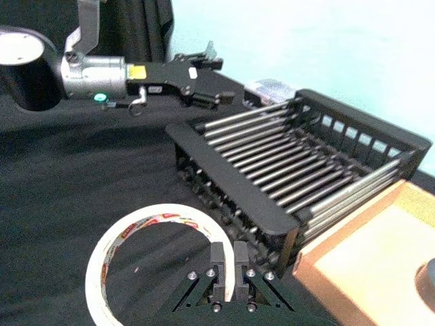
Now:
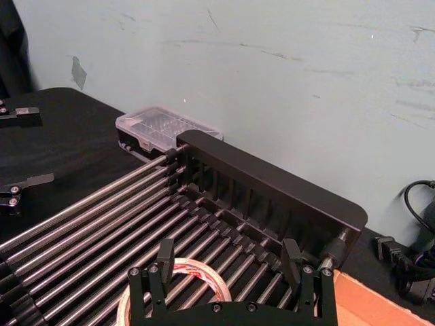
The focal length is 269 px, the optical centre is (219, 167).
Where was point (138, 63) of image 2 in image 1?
[264, 45]
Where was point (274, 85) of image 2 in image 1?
[374, 61]
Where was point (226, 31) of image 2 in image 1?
[343, 20]
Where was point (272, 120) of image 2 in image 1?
[367, 88]
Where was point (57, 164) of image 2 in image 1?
hidden
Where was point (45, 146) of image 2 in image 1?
hidden
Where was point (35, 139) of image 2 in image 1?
hidden
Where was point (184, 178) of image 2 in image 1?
[294, 123]
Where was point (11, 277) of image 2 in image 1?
[202, 147]
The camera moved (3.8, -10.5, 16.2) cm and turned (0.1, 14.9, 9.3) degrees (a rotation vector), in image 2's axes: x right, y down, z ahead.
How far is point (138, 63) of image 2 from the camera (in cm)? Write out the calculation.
Same point in image 1: (264, 45)
Lens distortion: small
Corrected for the turn = (264, 45) rotated by (-0.1, -14.9, -9.3) degrees = (174, 46)
Parallax in x = 174 - 138 = 36 px
Pixels from centre = 174 - 219 = -45 px
Depth = (focal length × move right - pixels from centre × move ahead) / parallax = (269 × 3.8 - (-45) × 16.2) / 36 = (1022.2 - (-729)) / 36 = 1751.2 / 36 = 48.6 cm
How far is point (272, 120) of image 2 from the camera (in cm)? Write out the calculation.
Same point in image 1: (367, 88)
Lens distortion: small
Corrected for the turn = (367, 88) rotated by (-0.1, -14.9, -9.3) degrees = (273, 80)
Parallax in y = 80 - 120 = -40 px
Pixels from centre = 80 - 167 = -87 px
Depth = (focal length × move down - pixels from centre × move ahead) / parallax = (269 × (-10.5) - (-87) × 16.2) / (-40) = (-2824.5 - (-1409.4)) / (-40) = -1415.1 / (-40) = 35.4 cm
